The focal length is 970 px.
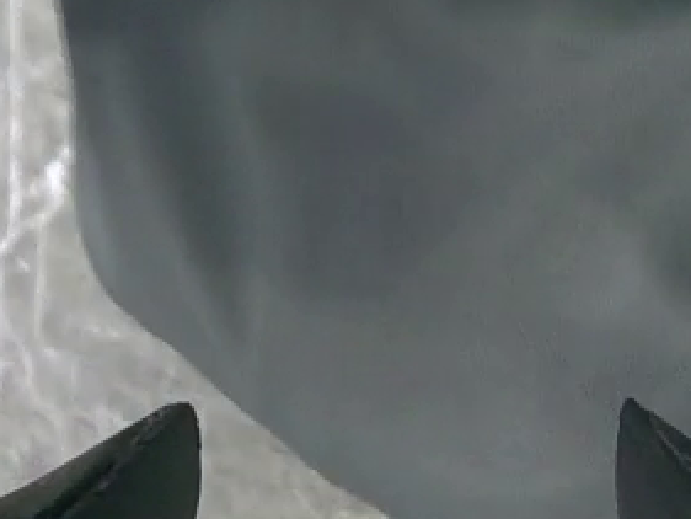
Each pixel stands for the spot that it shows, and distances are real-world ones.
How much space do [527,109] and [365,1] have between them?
5.0cm

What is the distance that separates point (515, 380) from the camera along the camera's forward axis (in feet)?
0.706

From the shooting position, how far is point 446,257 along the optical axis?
222mm

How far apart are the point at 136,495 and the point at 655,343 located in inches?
4.46

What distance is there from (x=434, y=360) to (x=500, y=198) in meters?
0.045

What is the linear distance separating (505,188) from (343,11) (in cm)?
5.9

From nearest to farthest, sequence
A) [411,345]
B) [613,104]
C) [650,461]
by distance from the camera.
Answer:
[650,461] → [613,104] → [411,345]

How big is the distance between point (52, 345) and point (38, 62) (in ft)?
0.400

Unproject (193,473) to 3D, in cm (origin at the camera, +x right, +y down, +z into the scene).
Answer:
(-2.2, 3.2, 14.4)

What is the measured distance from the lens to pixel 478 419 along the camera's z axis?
0.225m

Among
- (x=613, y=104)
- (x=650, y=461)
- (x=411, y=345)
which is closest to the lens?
(x=650, y=461)

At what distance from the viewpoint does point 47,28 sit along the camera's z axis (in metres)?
0.345

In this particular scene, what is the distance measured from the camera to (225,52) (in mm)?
258

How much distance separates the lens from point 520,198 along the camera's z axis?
204mm

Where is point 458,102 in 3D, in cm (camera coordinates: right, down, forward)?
(2.5, -3.4, 21.1)

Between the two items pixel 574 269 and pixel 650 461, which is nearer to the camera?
pixel 650 461

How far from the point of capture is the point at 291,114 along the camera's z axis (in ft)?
0.812

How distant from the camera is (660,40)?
175 millimetres

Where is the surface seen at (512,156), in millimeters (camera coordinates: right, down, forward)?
(36, -22, 204)

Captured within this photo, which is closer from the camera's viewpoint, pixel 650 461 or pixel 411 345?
pixel 650 461

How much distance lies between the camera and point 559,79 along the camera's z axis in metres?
0.192

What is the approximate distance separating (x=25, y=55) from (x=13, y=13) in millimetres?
15
